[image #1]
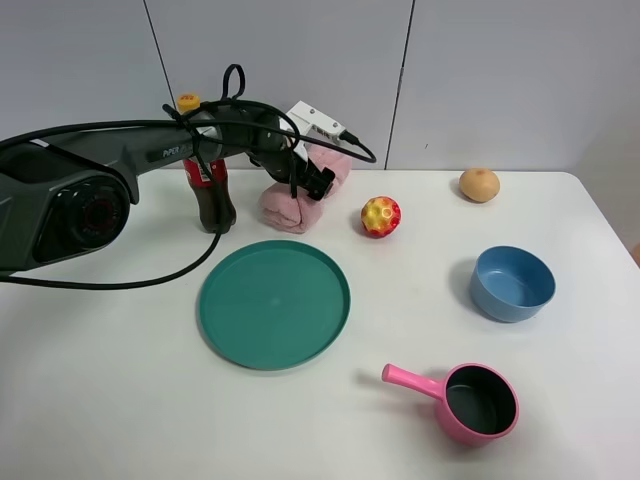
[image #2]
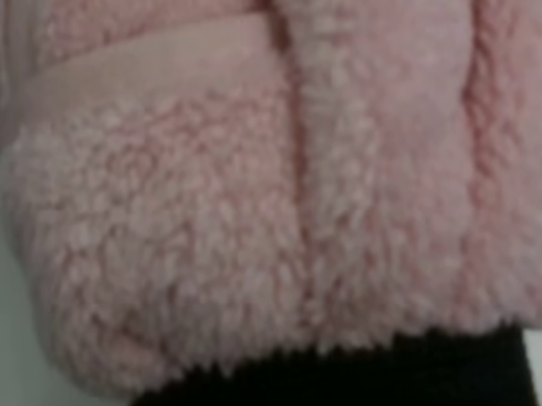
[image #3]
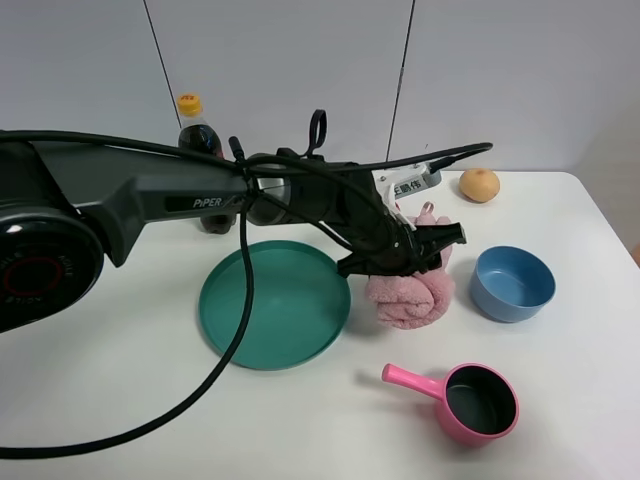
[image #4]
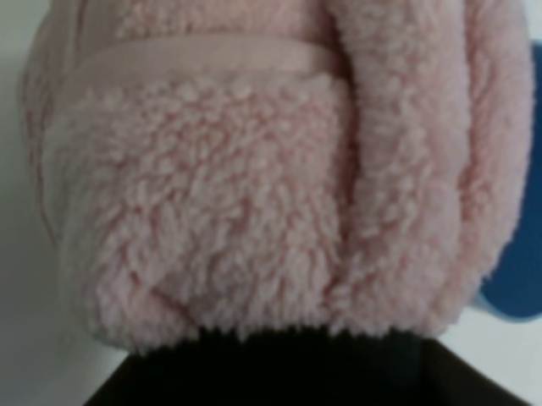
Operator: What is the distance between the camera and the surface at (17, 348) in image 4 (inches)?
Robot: Around 5 inches.
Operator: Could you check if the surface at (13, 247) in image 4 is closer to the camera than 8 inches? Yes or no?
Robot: Yes
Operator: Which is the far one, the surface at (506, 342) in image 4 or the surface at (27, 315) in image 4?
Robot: It would be the surface at (506, 342) in image 4.
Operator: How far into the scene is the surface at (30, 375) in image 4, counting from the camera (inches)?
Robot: 6 inches, roughly.
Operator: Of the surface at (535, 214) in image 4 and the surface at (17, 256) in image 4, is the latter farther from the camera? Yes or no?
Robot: No
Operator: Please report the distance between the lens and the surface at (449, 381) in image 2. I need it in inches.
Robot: 4 inches from the camera.
